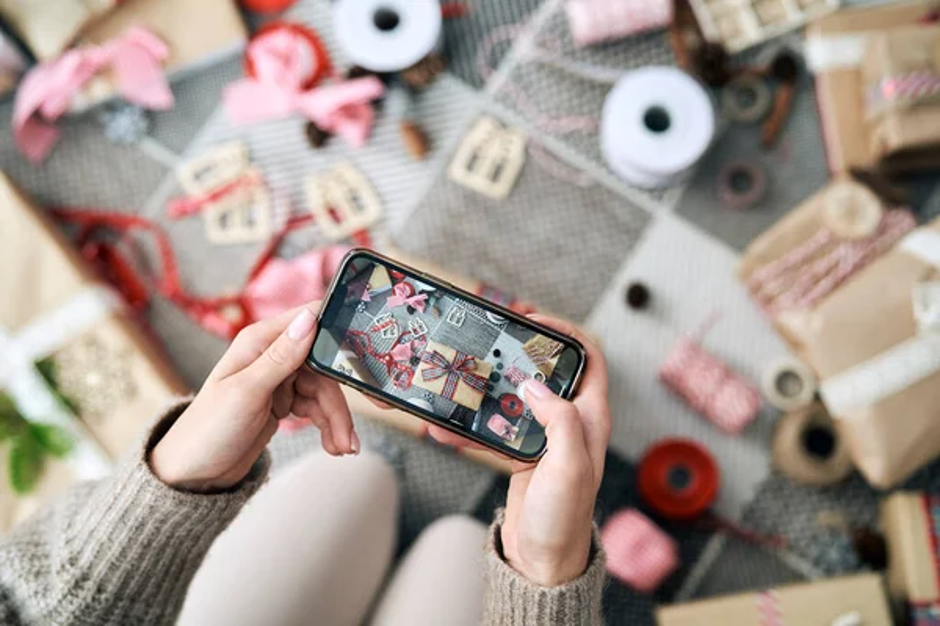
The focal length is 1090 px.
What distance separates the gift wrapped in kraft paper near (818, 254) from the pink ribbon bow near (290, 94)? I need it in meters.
0.465
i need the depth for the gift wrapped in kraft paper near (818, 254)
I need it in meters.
0.890
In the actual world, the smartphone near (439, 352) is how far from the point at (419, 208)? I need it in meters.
0.323
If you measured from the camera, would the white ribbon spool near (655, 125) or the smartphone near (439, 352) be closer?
smartphone
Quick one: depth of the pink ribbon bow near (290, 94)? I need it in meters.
0.949
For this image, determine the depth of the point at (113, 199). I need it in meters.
0.963
